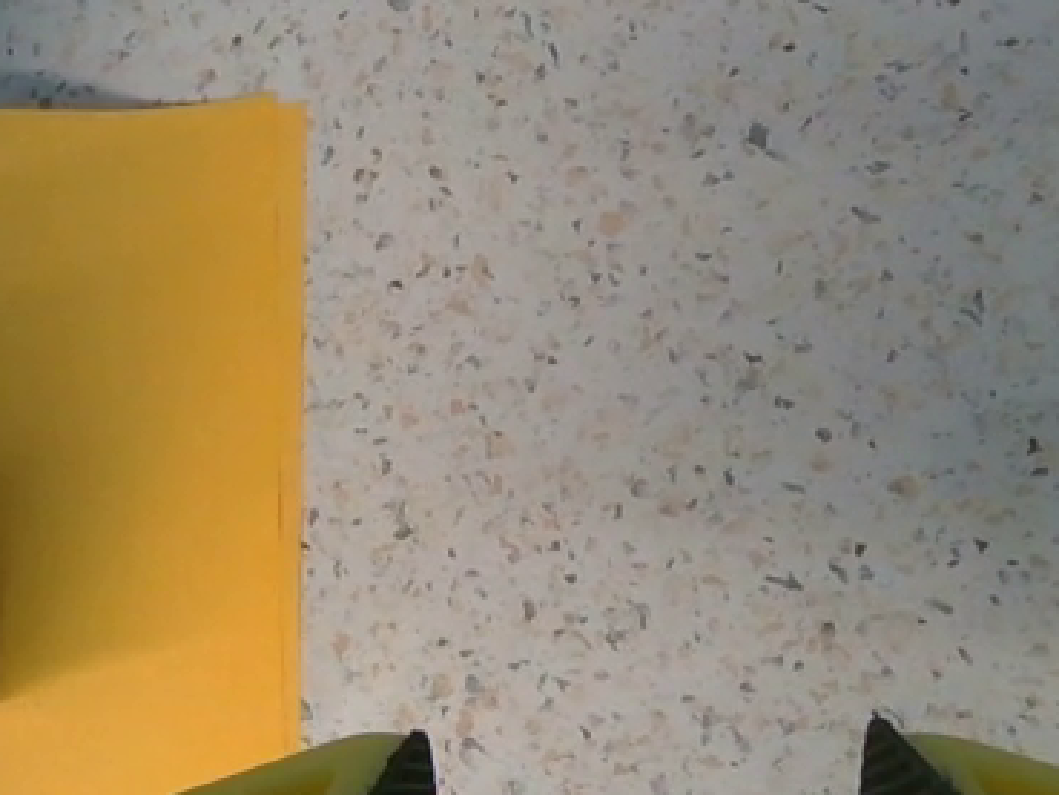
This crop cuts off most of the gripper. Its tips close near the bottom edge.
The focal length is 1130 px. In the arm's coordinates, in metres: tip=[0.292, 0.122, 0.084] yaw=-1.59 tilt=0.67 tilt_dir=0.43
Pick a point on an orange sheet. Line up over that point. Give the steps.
Orange sheet: at (70, 477)
Going straight down, the gripper lands at: (817, 673)
Error right in the picture: about -0.144 m
Error up in the picture: about 0.031 m
Picture right, in the arm's axes = (cos(yaw), sin(yaw)) = (cos(-1.59), sin(-1.59)) = (-0.019, -1.000)
Picture up, in the arm's axes = (-sin(yaw), cos(yaw)) = (1.000, -0.019)
Move = error right * picture right + error up * picture up = -0.144 * (-0.019, -1.000) + 0.031 * (1.000, -0.019) = (0.034, 0.143) m
Target = tip + move = (0.292, 0.122) + (0.034, 0.143) = (0.326, 0.265) m
Distance to move = sqrt(0.034^2 + 0.143^2) = 0.147 m
Lined up before the move (within 0.02 m)? 0.147 >= 0.02, so no
